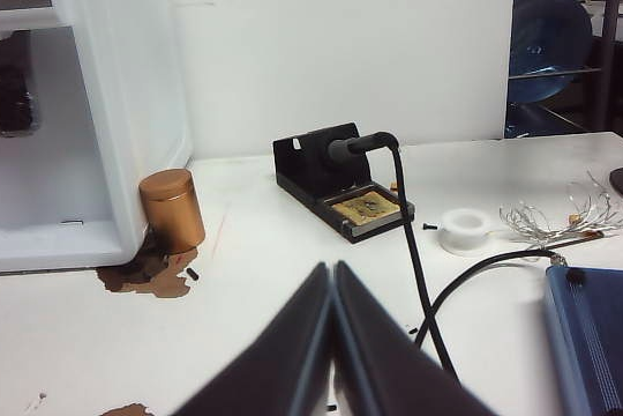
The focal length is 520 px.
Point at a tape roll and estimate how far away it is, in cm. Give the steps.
Position in the image: (462, 236)
Edge pixels: (442, 227), (487, 236)
Size in the image = sqrt((487 - 442)^2 + (236 - 227)^2) = 46 px
True size ≈ 4.0 cm
Depth = focal length * true size / size in the image = 520 * 4.0 / 46 = 45.2 cm
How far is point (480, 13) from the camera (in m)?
0.668
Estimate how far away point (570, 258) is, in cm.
45.4
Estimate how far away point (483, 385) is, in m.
0.339
